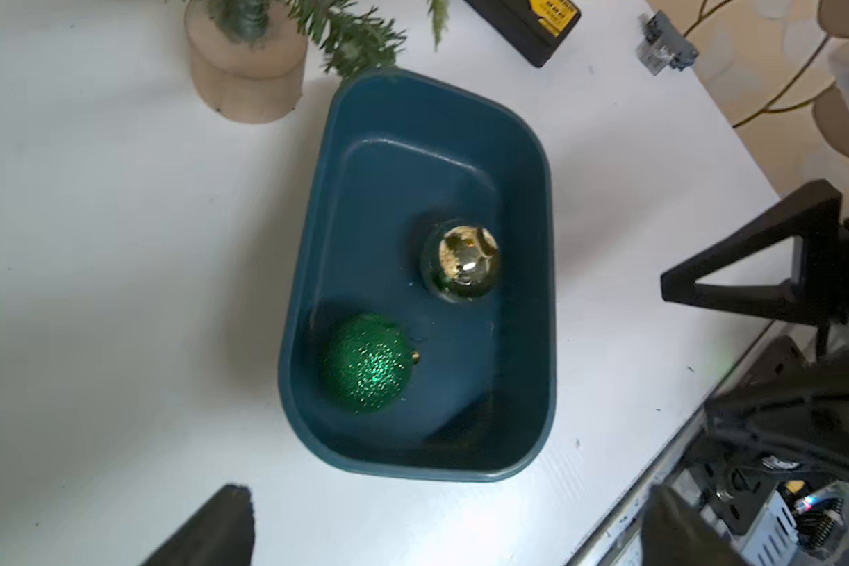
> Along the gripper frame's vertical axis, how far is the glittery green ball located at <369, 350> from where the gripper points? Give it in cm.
8.1 centimeters down
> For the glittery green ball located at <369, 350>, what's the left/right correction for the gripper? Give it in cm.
4.5 centimeters to the left
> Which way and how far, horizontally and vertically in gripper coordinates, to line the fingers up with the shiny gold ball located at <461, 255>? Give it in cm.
0.9 centimeters to the right, then 6.0 centimeters down
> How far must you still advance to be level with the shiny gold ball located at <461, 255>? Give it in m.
0.218 meters
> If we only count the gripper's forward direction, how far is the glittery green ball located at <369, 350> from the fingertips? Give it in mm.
149 millimeters
